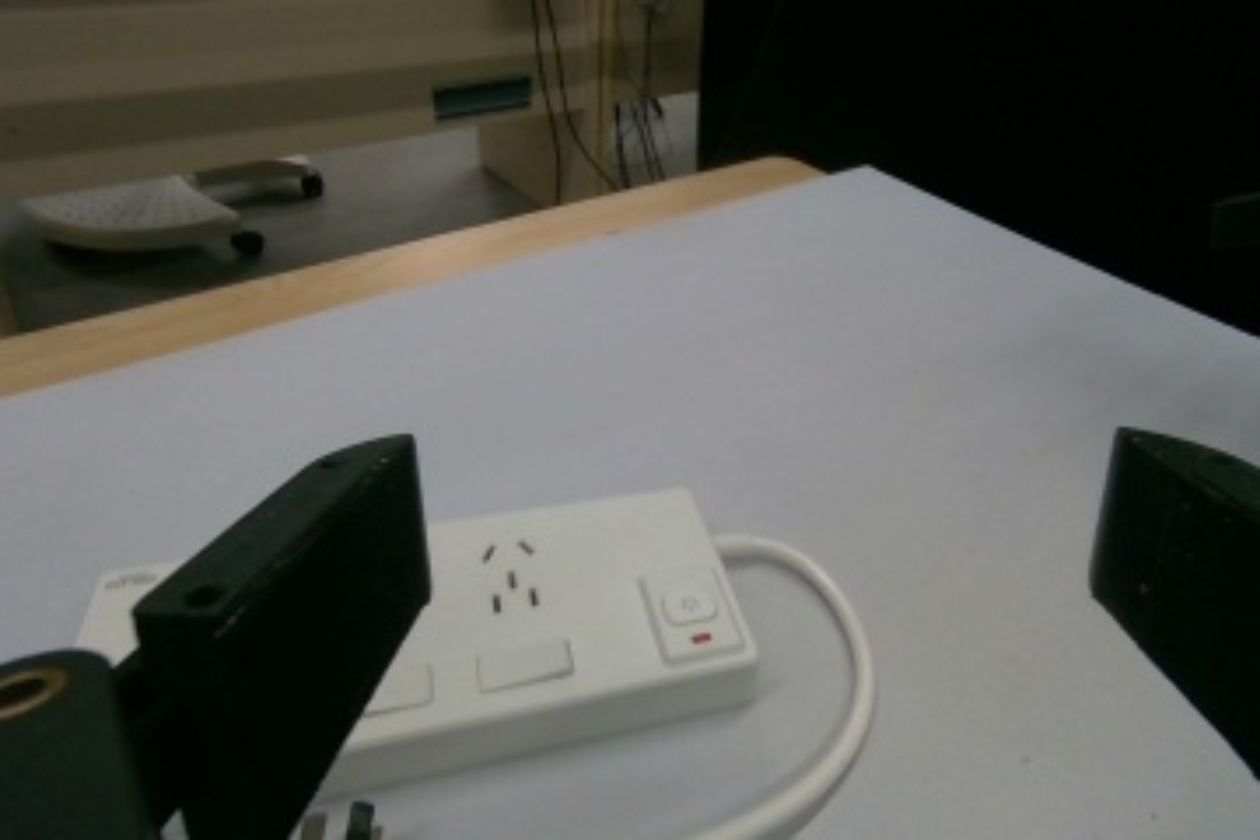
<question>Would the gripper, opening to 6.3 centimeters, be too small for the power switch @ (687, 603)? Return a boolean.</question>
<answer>False</answer>
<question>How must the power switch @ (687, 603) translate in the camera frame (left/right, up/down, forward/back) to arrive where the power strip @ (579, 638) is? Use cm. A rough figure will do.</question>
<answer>4 centimeters to the left, then 1 centimeter down, then 1 centimeter back</answer>
